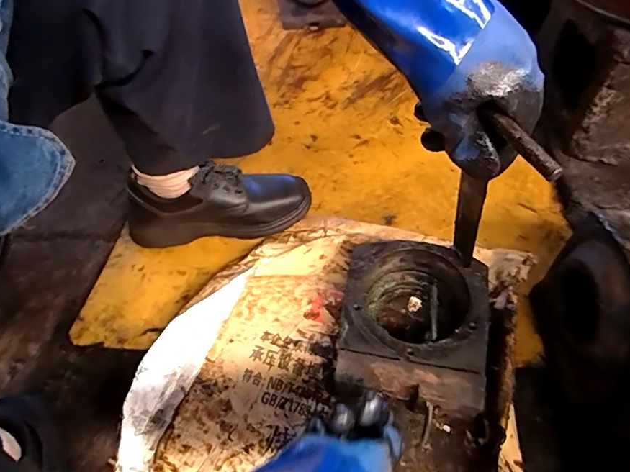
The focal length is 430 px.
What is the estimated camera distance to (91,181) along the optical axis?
0.732 m

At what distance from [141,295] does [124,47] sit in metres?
0.374

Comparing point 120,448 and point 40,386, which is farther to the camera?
point 40,386

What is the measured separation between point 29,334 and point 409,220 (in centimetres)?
55.2

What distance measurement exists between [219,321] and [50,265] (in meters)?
0.289

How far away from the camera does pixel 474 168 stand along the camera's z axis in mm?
324

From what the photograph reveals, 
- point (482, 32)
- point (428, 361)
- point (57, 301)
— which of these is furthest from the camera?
point (57, 301)

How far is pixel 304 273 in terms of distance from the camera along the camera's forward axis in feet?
1.908

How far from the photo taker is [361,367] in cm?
43.4

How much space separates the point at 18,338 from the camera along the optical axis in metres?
0.575

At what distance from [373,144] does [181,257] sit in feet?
1.221

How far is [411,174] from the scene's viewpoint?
0.687 meters

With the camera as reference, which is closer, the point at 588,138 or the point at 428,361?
the point at 428,361

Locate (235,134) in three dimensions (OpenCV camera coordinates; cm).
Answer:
(-9.5, -12.2, 51.4)

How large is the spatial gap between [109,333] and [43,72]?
33.0 cm

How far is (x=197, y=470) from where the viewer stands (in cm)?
44.9

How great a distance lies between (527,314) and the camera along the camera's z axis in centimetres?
53.3

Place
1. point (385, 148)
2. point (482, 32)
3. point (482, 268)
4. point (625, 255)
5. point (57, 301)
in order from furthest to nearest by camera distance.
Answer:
point (385, 148)
point (57, 301)
point (482, 268)
point (625, 255)
point (482, 32)

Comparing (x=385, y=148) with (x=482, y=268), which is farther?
(x=385, y=148)

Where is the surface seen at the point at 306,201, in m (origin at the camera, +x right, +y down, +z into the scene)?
(-0.013, -0.053, 0.645)

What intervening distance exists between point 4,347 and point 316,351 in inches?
16.21

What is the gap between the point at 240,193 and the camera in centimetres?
61.0

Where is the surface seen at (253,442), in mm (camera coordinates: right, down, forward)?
(-68, 227, 468)
